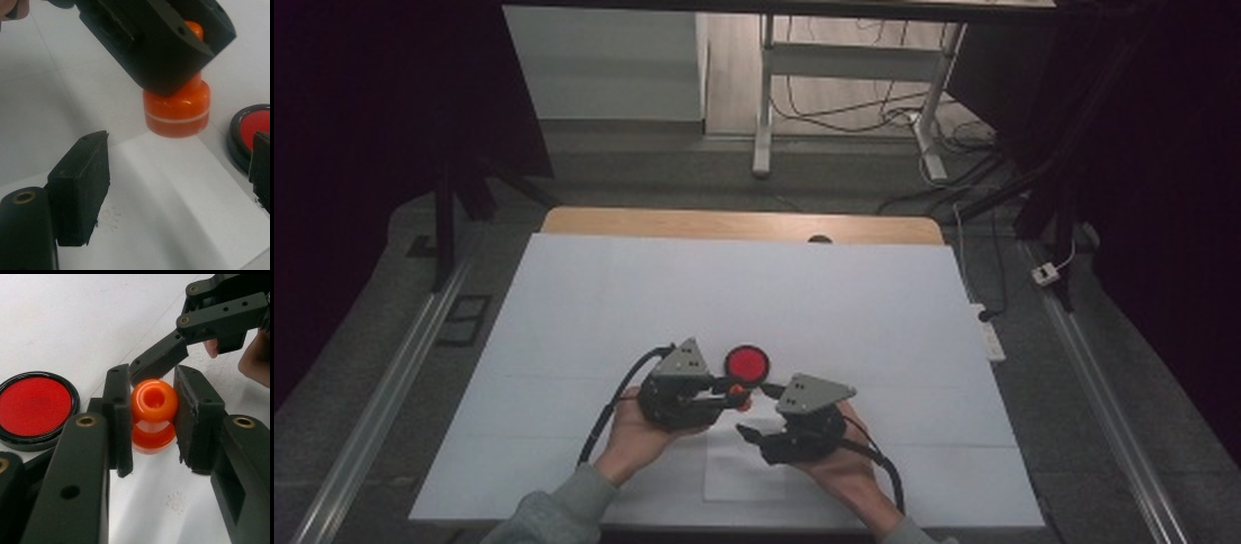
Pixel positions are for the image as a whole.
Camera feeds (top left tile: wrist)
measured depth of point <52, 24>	28.7 cm
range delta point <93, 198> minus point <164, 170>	-8.3 cm
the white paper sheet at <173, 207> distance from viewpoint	14.6 cm
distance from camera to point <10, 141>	18.1 cm
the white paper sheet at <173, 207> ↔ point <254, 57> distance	19.3 cm
